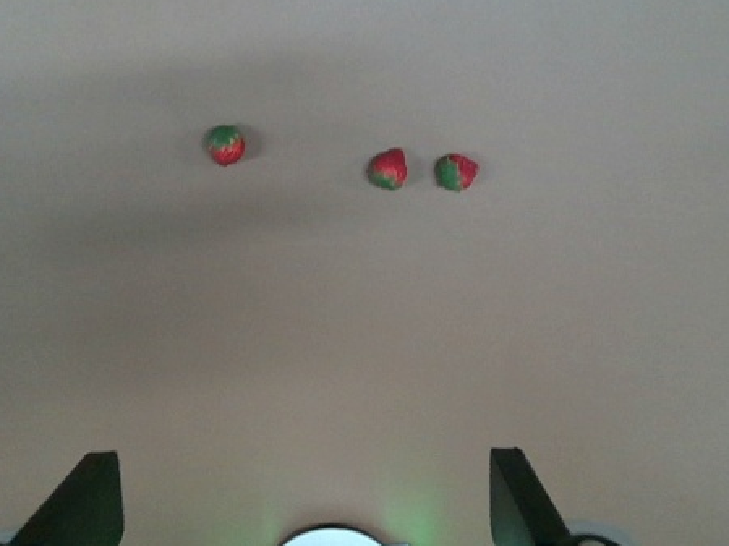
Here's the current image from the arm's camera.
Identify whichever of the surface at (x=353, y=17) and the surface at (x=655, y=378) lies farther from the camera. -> the surface at (x=655, y=378)
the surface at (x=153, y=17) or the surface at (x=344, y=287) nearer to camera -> the surface at (x=153, y=17)
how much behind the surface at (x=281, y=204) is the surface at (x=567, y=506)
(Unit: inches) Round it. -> 7in
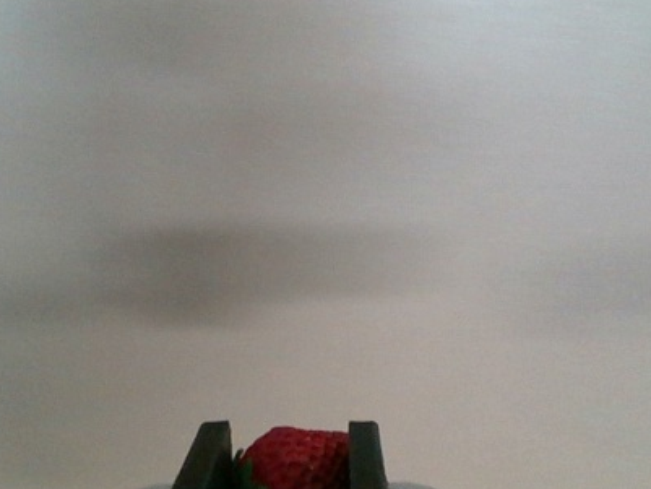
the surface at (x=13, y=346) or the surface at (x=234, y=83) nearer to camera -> the surface at (x=234, y=83)
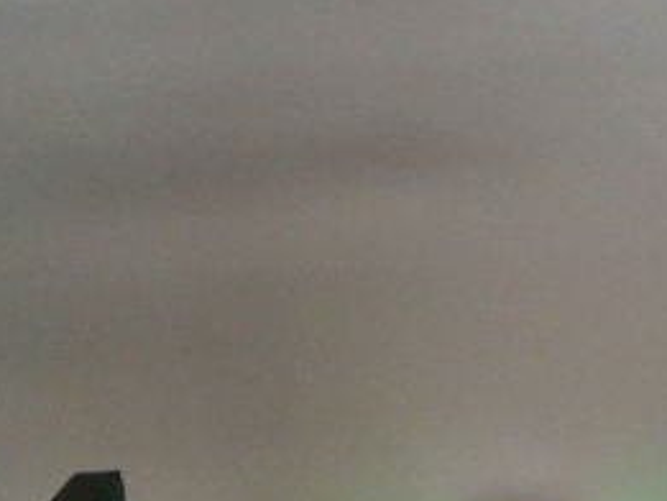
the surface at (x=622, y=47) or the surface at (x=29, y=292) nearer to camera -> the surface at (x=622, y=47)
